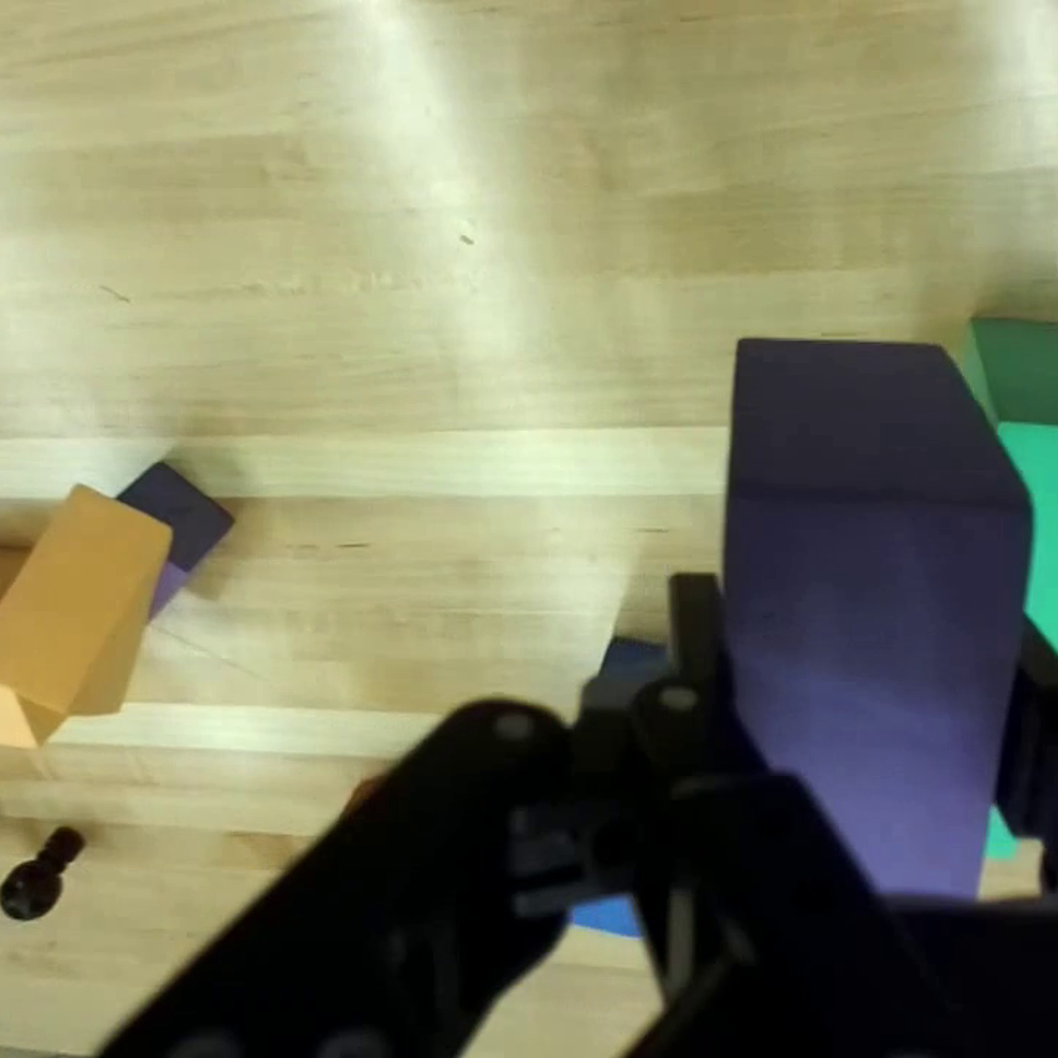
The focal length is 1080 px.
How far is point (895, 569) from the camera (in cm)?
13.2
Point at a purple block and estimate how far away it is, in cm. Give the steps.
Position in the image: (876, 512)
Edges: (725, 609), (1021, 625)
Span in pixels = sqrt((1021 - 725)**2 + (625 - 609)**2) = 296 px
Actual span ~ 3.7 cm
Distance = focal length * actual span / span in pixels = 1080 * 3.7 / 296 = 13.5 cm
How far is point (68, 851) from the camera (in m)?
0.530
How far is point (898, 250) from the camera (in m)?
0.324
